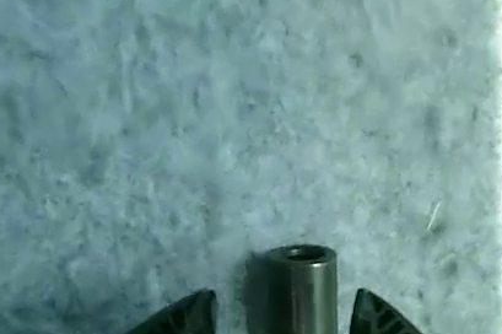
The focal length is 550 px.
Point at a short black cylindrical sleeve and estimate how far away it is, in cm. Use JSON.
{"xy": [306, 317], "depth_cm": 14.3}
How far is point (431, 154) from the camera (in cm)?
16.3
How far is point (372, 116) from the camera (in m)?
0.156
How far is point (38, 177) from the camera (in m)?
0.135
